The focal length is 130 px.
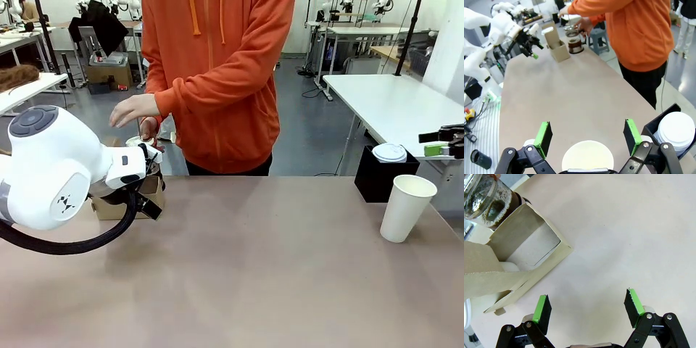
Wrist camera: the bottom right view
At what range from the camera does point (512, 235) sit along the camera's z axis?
0.209 m

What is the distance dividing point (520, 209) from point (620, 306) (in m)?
0.235

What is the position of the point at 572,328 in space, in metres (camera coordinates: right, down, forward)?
(-0.014, 0.129, 0.236)

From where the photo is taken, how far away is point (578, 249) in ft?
0.799

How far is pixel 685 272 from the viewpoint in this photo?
0.681ft

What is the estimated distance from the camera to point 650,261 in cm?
22.2

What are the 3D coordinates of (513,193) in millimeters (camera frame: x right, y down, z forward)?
(-129, -136, 207)

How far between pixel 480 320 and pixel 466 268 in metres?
0.306

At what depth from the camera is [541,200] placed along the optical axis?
0.860ft

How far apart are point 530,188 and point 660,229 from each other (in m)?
0.308

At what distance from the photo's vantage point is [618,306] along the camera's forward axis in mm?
226

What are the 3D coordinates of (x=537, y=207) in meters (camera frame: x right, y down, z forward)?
(-0.093, -0.122, 0.263)

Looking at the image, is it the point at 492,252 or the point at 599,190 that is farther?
the point at 599,190

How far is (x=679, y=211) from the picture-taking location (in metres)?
0.215

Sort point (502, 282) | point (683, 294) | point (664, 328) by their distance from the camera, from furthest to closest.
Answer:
point (683, 294) → point (502, 282) → point (664, 328)

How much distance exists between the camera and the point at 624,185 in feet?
0.776

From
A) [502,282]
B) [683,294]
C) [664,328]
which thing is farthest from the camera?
[683,294]

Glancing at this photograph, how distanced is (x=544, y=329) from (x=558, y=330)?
0.164 metres

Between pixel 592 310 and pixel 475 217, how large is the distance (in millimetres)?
268

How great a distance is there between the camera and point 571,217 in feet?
0.819

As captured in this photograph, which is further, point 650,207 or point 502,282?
point 650,207

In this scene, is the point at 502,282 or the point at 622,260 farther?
the point at 622,260

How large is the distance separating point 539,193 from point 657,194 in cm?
26.7
